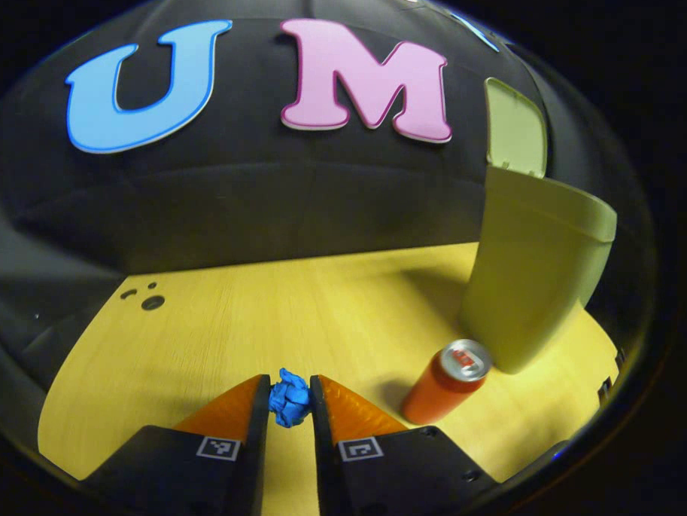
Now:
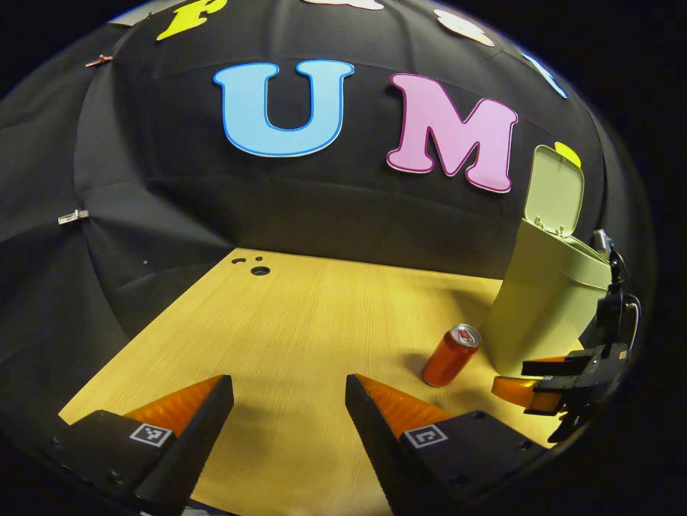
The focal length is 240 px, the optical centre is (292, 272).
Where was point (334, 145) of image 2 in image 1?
[206, 113]
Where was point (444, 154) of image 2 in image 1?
[360, 101]
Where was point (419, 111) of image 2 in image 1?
[320, 55]
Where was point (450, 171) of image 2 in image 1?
[372, 121]
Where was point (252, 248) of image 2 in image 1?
[144, 273]
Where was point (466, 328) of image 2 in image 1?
[463, 346]
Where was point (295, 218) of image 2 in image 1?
[176, 222]
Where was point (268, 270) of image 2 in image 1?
[162, 300]
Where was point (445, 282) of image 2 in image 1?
[392, 263]
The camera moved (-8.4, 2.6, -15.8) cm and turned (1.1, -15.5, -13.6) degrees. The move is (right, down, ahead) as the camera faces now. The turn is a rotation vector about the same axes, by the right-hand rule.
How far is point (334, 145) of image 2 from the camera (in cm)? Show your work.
In image 1: (206, 113)
Lens distortion: too large to triangulate
Depth ≈ 48.1 cm
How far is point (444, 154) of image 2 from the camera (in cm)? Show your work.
In image 1: (360, 101)
Lens distortion: too large to triangulate
Depth ≈ 42.3 cm
